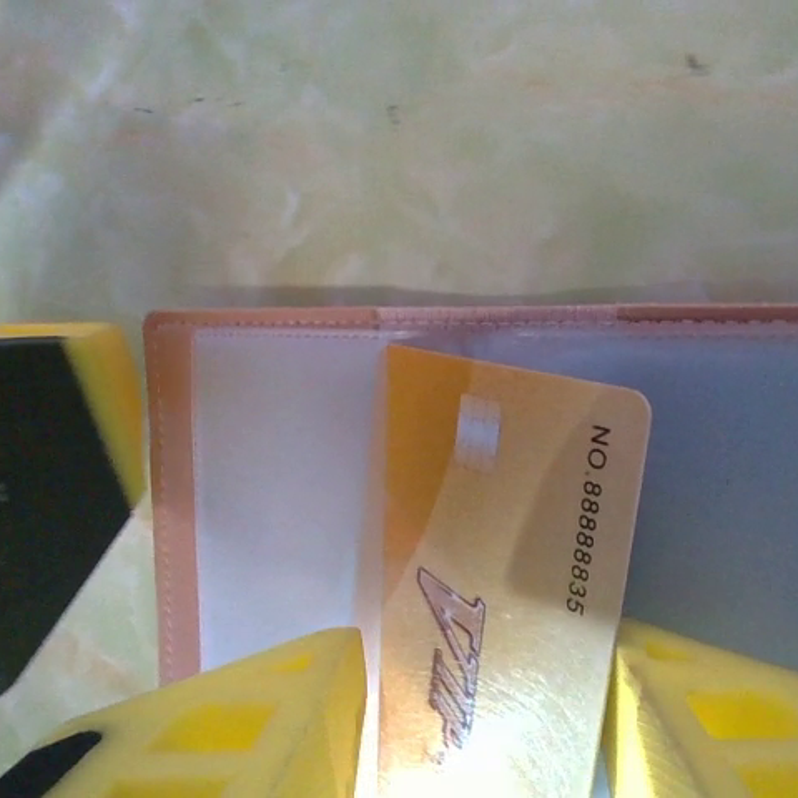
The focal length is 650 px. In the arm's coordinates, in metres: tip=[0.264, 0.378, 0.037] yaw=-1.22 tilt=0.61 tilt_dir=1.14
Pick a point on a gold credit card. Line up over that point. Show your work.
Gold credit card: pixel (501, 566)
Where the gripper would land: (477, 653)
Offset right in the image ~ 0.005 m
Offset up in the image ~ 0.013 m
Image right, in the arm's axes = (cos(yaw), sin(yaw)) = (cos(-1.22), sin(-1.22)) = (0.344, -0.939)
Image up, in the arm's axes = (-sin(yaw), cos(yaw)) = (0.939, 0.344)
Move = offset right * image right + offset up * image up = 0.005 * (0.344, -0.939) + 0.013 * (0.939, 0.344) = (0.014, 0.000) m
Target = tip + move = (0.264, 0.378) + (0.014, 0.000) = (0.278, 0.378) m
Length of the move = sqrt(0.014**2 + 0.000**2) = 0.014 m
Lined up before moving (within 0.02 m)? 0.014 < 0.02, so yes
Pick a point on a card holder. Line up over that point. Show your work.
Card holder: pixel (175, 499)
Where the gripper would land: (477, 653)
Offset right in the image ~ -0.087 m
Offset up in the image ~ 0.014 m
Image right, in the arm's axes = (cos(yaw), sin(yaw)) = (cos(-1.22), sin(-1.22)) = (0.344, -0.939)
Image up, in the arm's axes = (-sin(yaw), cos(yaw)) = (0.939, 0.344)
Move = offset right * image right + offset up * image up = -0.087 * (0.344, -0.939) + 0.014 * (0.939, 0.344) = (-0.017, 0.087) m
Target = tip + move = (0.264, 0.378) + (-0.017, 0.087) = (0.247, 0.465) m
Length of the move = sqrt((-0.017)**2 + 0.087**2) = 0.089 m
Lined up before moving (within 0.02 m)? 0.089 >= 0.02, so no
